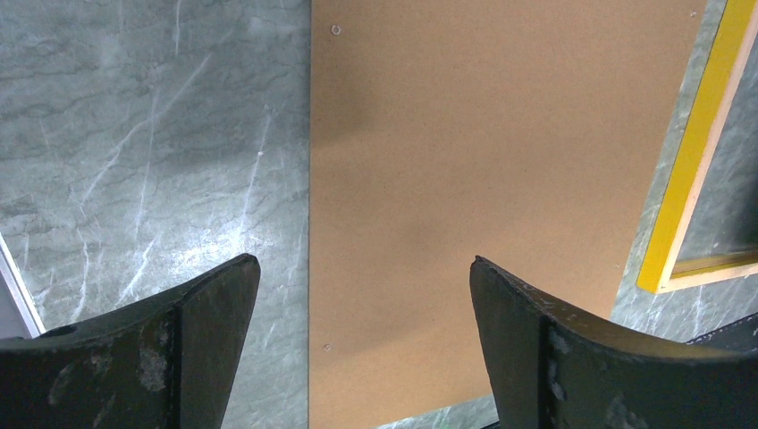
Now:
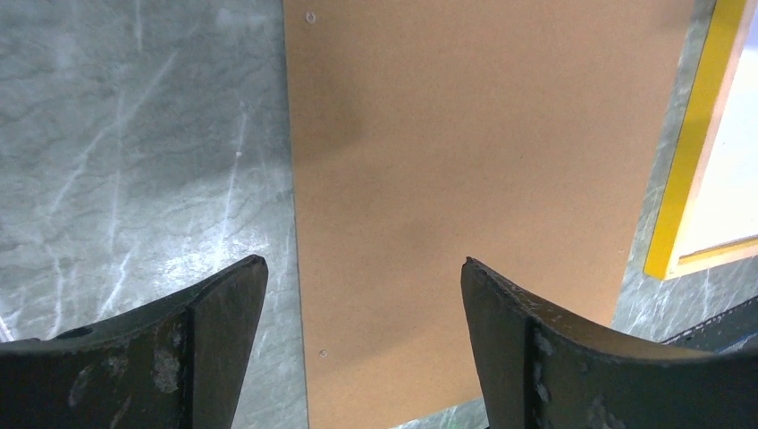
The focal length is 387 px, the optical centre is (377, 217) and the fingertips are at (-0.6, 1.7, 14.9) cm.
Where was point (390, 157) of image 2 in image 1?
[401, 164]
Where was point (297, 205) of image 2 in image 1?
[311, 204]
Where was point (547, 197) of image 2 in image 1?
[548, 209]
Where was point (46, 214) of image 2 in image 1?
[80, 200]
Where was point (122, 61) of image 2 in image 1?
[159, 62]
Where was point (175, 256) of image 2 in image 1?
[195, 246]
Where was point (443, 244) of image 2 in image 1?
[447, 249]
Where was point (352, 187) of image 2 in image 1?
[364, 190]
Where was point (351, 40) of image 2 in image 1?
[372, 52]
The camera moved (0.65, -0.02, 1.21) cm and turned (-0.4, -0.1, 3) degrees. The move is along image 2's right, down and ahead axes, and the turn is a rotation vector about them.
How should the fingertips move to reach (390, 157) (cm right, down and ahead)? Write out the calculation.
Match in image 1: (401, 164)
Lens distortion: small
Without the rotation = (401, 164) rotated by (0.4, 0.1, -3) degrees = (399, 160)
Parallax in x = 399 - 390 = 9 px, too small to triangulate
Estimated depth: about 23.2 cm
Right of the camera = (x - centre x) * depth / focal length = (390 - 377) * 23.2 / 387 = 0.8 cm
Down from the camera = (y - centre y) * depth / focal length = (157 - 217) * 23.2 / 387 = -3.6 cm
From the fingertips = (right, down, depth) - fingertips = (0.8, -3.6, 23.2) - (-0.6, 1.7, 14.9) = (1.4, -5.3, 8.3) cm
Between the fingers? no
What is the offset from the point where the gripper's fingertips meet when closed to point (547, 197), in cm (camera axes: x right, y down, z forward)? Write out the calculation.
Match in image 1: (548, 209)
Lens distortion: small
Without the rotation = (548, 209) rotated by (0.4, 0.1, -3) degrees = (548, 197)
Parallax in x = 548 - 547 = 1 px, too small to triangulate
Estimated depth: about 29.3 cm
Right of the camera = (x - centre x) * depth / focal length = (547 - 377) * 29.3 / 387 = 12.9 cm
Down from the camera = (y - centre y) * depth / focal length = (197 - 217) * 29.3 / 387 = -1.5 cm
From the fingertips = (right, down, depth) - fingertips = (12.9, -1.5, 29.3) - (-0.6, 1.7, 14.9) = (13.5, -3.2, 14.4) cm
Between the fingers? no
